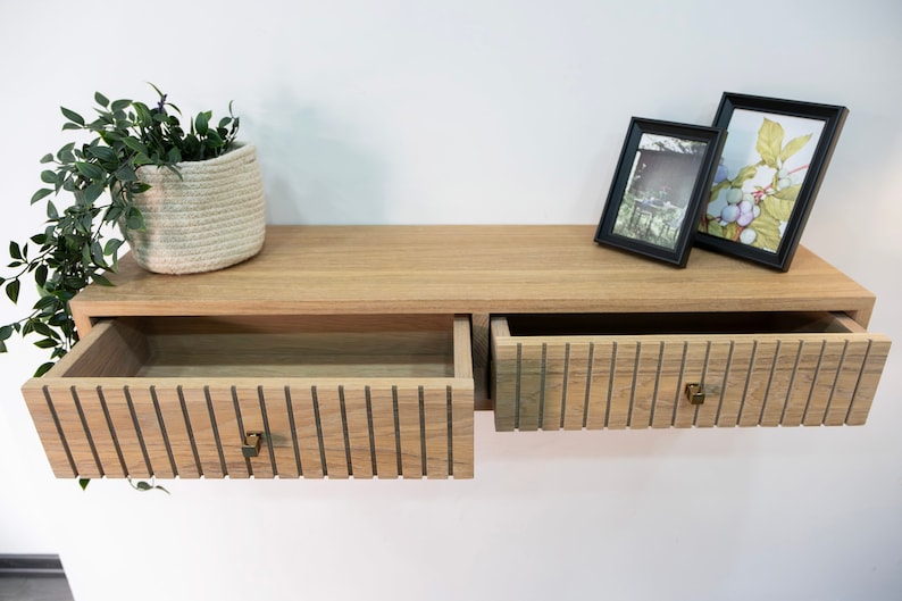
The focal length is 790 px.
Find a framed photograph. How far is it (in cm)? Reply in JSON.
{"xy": [768, 176], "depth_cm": 101.1}
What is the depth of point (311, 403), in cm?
83.6
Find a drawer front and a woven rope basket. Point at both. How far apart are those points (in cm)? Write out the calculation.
Drawer front: pixel (255, 407), depth: about 83.9 cm
Woven rope basket: pixel (201, 214), depth: about 94.8 cm
Difference across the image: about 23.5 cm
Depth difference = 94.8 - 83.9 = 10.9 cm
Total distance = sqrt(difference across the image^2 + depth difference^2) = sqrt(23.5^2 + 10.9^2) = 25.9 cm
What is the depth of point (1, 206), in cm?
115.8
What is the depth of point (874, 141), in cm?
111.0
